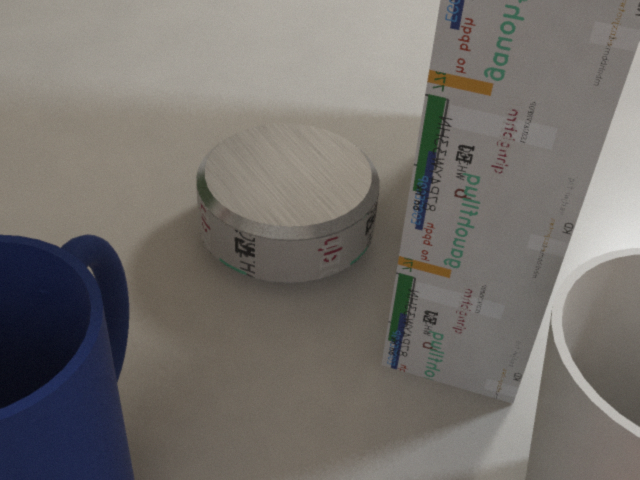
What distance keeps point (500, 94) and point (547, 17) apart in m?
0.028

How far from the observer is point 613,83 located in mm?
234

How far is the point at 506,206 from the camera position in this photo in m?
0.273

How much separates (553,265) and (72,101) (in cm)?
30.8

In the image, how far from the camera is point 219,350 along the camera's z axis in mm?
347

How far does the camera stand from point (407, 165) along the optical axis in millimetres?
449

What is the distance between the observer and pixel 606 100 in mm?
238

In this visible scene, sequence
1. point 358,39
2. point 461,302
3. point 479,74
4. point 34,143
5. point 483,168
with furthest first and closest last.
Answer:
point 358,39 > point 34,143 > point 461,302 > point 483,168 > point 479,74

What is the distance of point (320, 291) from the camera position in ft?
1.232

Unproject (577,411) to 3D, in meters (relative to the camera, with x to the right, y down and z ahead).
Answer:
(0.071, 0.047, 0.229)

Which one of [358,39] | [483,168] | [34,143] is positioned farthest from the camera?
[358,39]

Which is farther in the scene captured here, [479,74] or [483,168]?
[483,168]

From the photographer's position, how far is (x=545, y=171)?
260 mm

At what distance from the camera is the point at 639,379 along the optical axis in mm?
294

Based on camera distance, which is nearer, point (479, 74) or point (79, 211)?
point (479, 74)

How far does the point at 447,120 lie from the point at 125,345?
0.139m

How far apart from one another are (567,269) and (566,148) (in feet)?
0.508

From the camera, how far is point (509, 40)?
23.6cm

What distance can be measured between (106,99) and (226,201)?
0.156 metres

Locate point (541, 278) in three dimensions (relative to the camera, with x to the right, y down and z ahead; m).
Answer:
(0.077, 0.013, 0.288)

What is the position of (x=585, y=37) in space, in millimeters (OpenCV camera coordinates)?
(73, -56, 228)

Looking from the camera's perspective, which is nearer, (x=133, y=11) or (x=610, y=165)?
(x=610, y=165)
